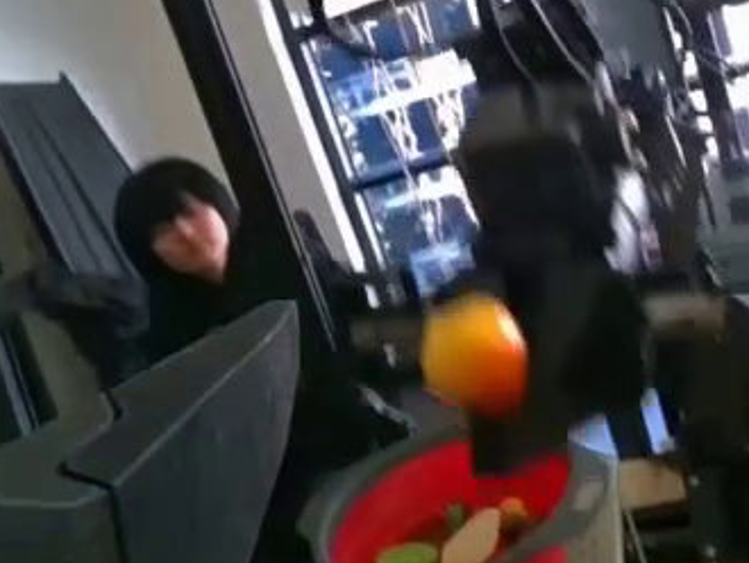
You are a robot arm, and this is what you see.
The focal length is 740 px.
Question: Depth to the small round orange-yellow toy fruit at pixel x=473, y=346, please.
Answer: 22.3 cm

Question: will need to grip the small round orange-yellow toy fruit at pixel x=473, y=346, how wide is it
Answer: 3.2 cm

